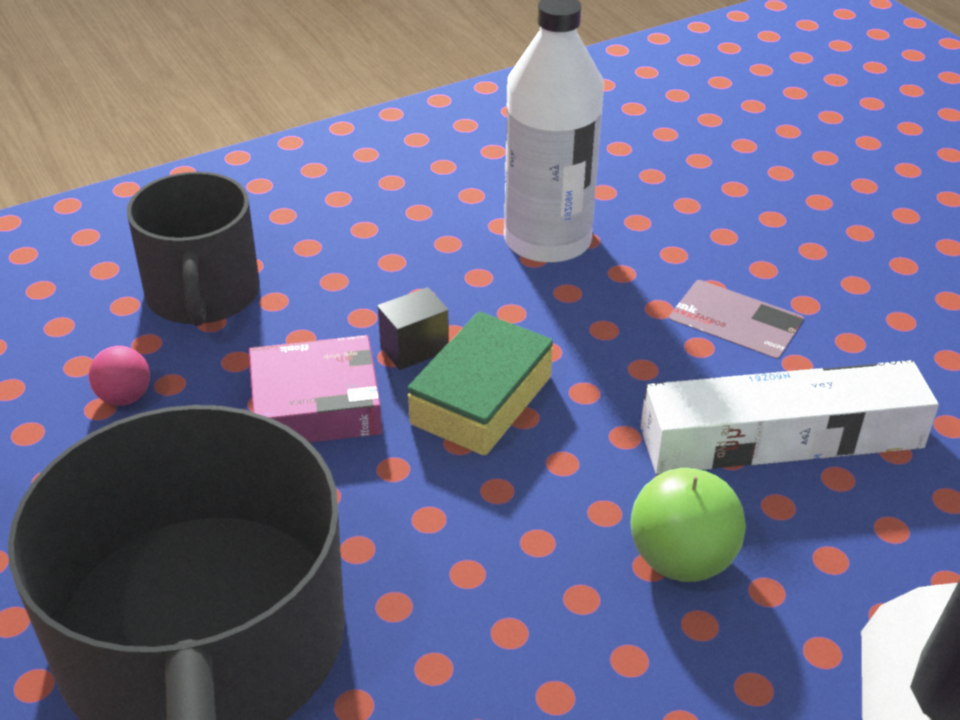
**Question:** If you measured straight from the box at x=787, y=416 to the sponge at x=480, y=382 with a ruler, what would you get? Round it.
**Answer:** 0.20 m or so.

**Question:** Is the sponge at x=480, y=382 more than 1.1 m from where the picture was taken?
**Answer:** No

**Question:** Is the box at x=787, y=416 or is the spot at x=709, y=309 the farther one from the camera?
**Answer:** The spot at x=709, y=309 is further.

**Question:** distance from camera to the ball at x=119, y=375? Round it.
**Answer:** Somewhere near 0.85 m.

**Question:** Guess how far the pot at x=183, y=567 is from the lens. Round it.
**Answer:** The camera is 0.77 m from the pot at x=183, y=567.

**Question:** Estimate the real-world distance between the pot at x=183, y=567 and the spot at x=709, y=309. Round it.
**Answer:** They're about 0.43 m apart.

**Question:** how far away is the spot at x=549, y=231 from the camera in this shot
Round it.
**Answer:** 0.98 m.

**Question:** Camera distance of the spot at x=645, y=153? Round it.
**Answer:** I'd estimate 1.11 m.

